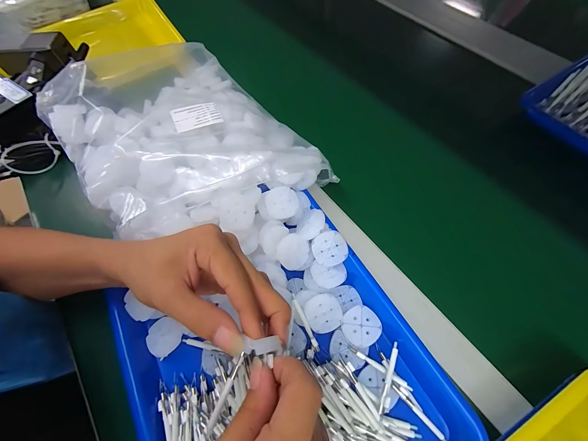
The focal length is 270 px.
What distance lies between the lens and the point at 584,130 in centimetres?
35.3

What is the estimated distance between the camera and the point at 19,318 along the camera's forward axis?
0.805ft

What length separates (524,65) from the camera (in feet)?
1.734

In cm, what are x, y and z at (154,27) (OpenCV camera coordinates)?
(-32.1, -44.4, 61.0)

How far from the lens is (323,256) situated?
0.924ft

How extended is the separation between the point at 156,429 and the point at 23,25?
80.5cm

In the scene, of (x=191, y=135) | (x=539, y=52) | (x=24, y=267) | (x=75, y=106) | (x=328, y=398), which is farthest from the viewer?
(x=539, y=52)

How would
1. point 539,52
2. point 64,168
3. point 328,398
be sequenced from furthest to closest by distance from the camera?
point 539,52 → point 64,168 → point 328,398

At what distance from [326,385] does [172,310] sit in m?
0.152

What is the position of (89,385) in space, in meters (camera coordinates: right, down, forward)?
(-0.220, 0.178, 0.287)

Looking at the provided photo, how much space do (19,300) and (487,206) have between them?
1.958ft

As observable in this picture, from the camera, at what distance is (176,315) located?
0.179m

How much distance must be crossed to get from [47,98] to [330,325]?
0.472 meters

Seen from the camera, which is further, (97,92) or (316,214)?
(97,92)

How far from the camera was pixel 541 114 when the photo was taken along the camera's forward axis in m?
0.367

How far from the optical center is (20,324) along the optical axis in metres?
0.244

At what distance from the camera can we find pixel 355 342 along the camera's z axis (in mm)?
254

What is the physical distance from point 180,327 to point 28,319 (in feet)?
0.453

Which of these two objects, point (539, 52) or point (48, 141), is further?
point (539, 52)

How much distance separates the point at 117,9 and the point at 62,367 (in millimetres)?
695

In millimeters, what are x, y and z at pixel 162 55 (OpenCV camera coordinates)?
(-211, -265, 425)

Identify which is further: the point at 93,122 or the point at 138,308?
the point at 93,122

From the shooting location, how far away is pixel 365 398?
0.756 ft
